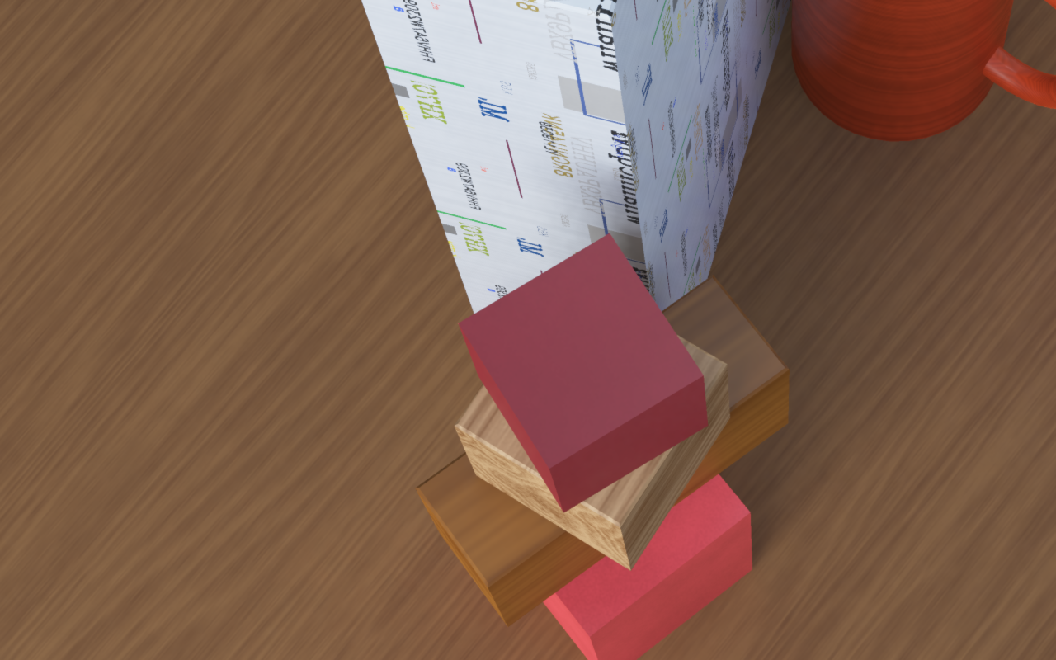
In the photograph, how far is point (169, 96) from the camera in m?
0.79

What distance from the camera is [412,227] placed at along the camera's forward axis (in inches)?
30.36

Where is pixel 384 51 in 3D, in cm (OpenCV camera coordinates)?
(-3.1, -6.1, 53.5)

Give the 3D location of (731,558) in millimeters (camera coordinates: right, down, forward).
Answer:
(58, 65, 692)

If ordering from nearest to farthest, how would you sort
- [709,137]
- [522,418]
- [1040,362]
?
[522,418]
[709,137]
[1040,362]

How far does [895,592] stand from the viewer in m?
0.72

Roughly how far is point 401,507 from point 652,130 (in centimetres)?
20.9

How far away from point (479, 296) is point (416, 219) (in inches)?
3.56

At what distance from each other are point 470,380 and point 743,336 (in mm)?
150

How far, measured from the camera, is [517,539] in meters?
0.61

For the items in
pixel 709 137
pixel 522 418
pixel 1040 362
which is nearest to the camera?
pixel 522 418

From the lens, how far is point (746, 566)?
28.19 inches

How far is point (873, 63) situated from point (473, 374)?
0.15 metres

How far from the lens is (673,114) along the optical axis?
0.60 m

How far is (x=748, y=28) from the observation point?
696 mm

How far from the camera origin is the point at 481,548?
2.007ft

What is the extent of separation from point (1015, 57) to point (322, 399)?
0.24 meters

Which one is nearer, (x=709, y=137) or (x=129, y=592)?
(x=709, y=137)

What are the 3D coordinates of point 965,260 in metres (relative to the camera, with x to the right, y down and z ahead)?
(0.135, -0.021, 0.750)

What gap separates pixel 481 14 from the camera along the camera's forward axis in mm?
500

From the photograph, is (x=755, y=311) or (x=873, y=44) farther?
(x=755, y=311)

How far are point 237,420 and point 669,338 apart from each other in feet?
0.83
